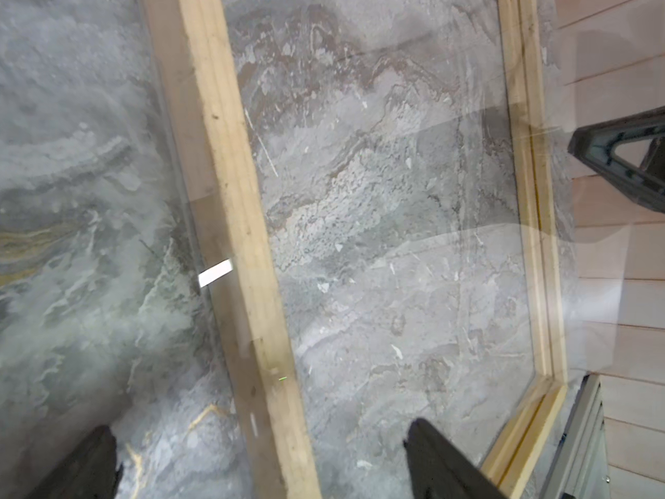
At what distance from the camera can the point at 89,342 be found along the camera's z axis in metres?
0.085

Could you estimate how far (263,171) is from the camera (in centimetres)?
13.2

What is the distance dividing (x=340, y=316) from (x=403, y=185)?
0.083 m

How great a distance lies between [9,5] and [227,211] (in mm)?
72

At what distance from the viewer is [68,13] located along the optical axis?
0.264 ft

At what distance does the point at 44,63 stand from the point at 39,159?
0.024 metres

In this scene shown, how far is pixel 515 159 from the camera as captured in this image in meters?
0.348

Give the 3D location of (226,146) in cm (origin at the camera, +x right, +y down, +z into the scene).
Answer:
(-3.1, -2.8, 9.6)

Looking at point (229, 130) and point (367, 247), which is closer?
point (229, 130)

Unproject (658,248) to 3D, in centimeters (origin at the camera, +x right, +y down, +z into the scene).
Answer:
(40.4, -0.2, 54.2)

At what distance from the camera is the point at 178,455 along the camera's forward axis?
0.344 ft

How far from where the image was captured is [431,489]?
0.087 meters

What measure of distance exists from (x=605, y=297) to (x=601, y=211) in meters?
0.117

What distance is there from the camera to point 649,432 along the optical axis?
2.002ft

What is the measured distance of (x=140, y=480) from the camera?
0.096 meters

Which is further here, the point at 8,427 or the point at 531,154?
the point at 531,154

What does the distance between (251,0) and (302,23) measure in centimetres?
2.7

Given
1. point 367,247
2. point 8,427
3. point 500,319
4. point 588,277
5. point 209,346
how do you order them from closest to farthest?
point 8,427 < point 209,346 < point 367,247 < point 500,319 < point 588,277

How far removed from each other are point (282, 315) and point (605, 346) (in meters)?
0.647

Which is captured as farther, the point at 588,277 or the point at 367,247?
the point at 588,277

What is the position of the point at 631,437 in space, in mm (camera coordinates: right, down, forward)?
(428, 257, 625)

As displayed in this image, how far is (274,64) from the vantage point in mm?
136

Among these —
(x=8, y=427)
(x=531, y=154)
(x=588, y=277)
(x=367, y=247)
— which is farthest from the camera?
(x=588, y=277)
